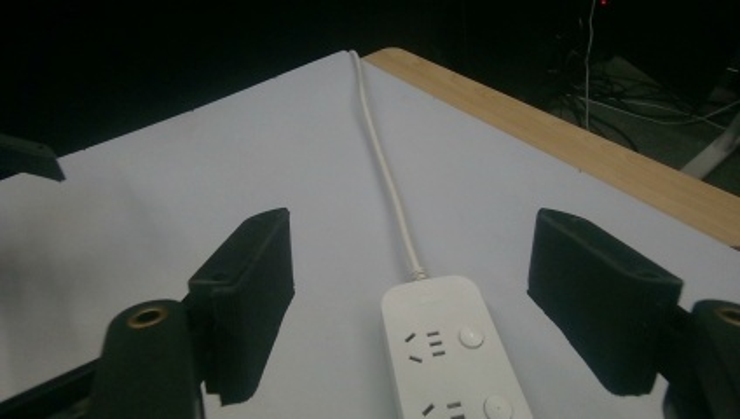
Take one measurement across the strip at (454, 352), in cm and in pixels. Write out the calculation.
Real size: about 6.7 cm
Edges: (392, 363), (502, 344)
Size in pixels = sqrt((502 - 392)^2 + (363 - 344)^2) = 112 px
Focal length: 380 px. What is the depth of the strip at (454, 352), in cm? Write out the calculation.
Distance from the camera = focal length * real size / size in pixels = 380 * 6.7 / 112 = 22.7 cm
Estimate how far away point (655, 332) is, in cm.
6.7
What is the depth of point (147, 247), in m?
0.33
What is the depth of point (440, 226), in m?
0.33
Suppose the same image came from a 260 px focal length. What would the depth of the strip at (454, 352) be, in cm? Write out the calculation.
Distance from the camera = focal length * real size / size in pixels = 260 * 6.7 / 112 = 15.6 cm
